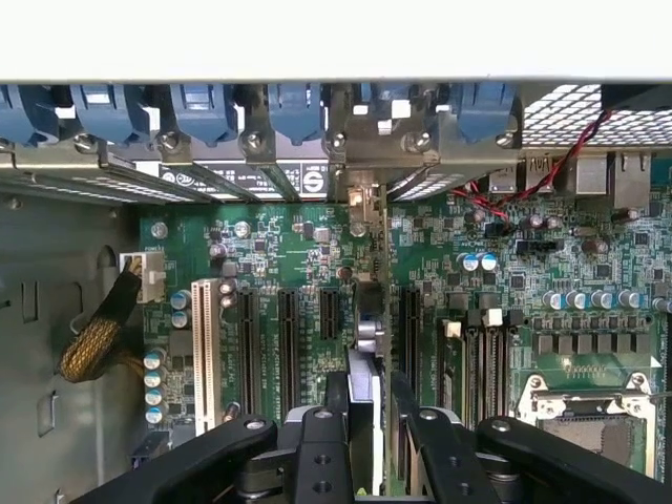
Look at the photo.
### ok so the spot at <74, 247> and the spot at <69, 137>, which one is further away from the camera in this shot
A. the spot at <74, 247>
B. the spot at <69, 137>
A.

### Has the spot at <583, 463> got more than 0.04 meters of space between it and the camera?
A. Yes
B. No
A.

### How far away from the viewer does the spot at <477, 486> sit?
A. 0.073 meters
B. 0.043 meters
A.

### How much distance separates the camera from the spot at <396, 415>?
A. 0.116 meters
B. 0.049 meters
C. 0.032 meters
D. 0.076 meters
A.

